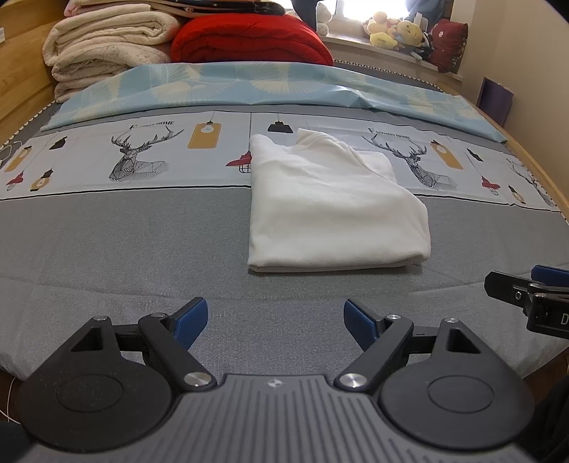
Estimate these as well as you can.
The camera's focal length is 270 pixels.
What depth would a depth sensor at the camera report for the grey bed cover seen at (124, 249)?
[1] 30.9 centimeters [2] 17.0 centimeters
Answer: 1
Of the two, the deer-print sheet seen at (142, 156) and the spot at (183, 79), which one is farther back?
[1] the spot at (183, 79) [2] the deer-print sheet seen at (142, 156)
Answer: 1
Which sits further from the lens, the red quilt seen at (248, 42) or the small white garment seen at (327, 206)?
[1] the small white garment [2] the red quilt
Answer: 2
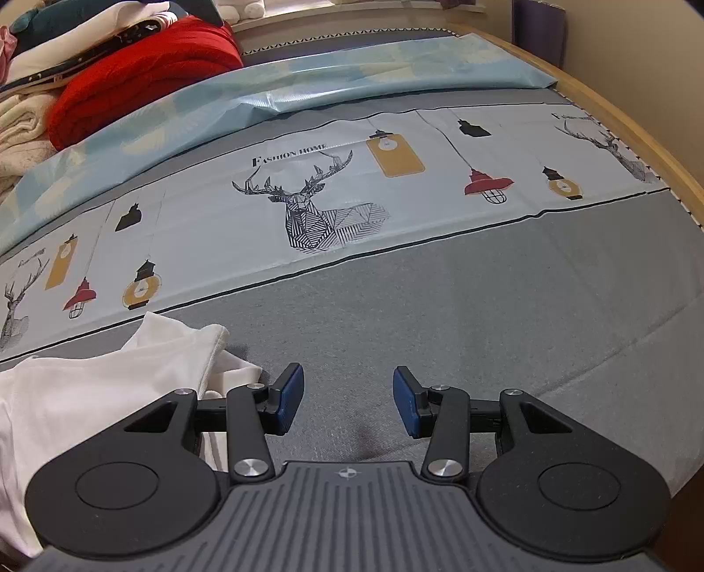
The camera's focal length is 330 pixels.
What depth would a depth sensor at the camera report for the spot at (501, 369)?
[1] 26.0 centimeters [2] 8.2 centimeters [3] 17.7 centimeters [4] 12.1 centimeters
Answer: 1
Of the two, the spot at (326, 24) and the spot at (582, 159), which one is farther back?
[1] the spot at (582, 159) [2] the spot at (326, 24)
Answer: 2
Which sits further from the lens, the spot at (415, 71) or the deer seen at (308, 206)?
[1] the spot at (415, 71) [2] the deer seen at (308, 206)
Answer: 1
